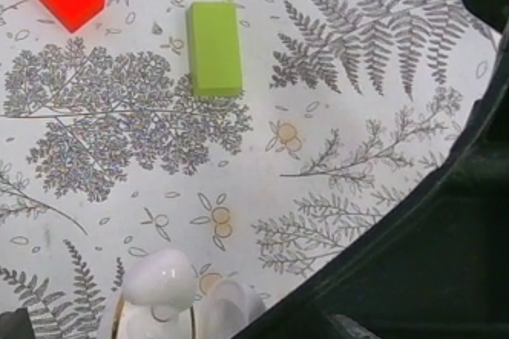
How long is the green block near 213,16, as best you can tell?
A: 0.053 meters
B: 0.025 meters
C: 0.006 meters
D: 0.012 meters

A

Not the length, the width: how wide is the green block near 213,16?
A: 0.039 meters
B: 0.057 meters
C: 0.083 meters
D: 0.026 meters

D

i need the depth for the green block near 213,16
A: 0.357 meters
B: 1.330 meters
C: 0.857 meters
D: 0.553 meters

A

